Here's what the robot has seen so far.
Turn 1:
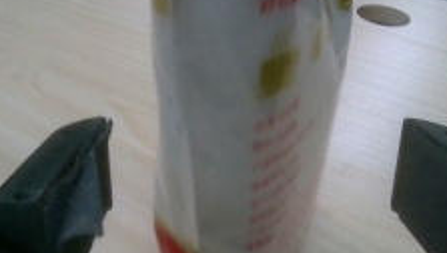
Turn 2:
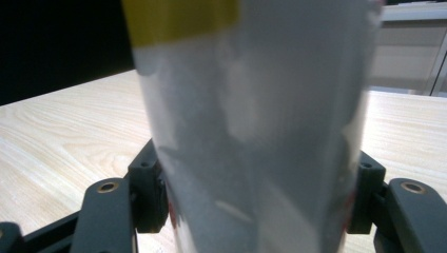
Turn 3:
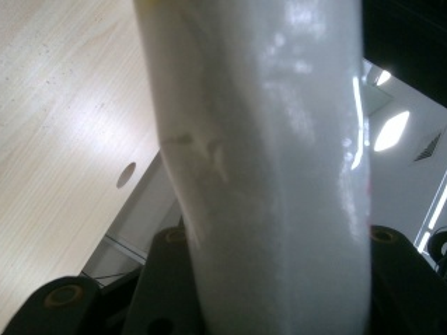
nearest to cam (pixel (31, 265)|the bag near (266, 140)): bag near (266, 140)
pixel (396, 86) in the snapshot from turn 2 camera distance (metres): 0.955
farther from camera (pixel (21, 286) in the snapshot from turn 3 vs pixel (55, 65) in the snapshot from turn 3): pixel (21, 286) in the snapshot from turn 3
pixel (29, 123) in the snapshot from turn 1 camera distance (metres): 0.257
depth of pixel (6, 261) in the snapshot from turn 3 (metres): 0.317
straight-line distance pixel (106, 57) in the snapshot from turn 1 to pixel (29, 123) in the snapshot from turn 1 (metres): 0.085
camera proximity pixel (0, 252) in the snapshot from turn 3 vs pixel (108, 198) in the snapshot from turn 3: pixel (0, 252) in the snapshot from turn 3
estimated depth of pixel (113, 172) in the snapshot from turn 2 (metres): 0.226
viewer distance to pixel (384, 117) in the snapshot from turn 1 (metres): 0.273
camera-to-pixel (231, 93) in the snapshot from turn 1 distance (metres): 0.080
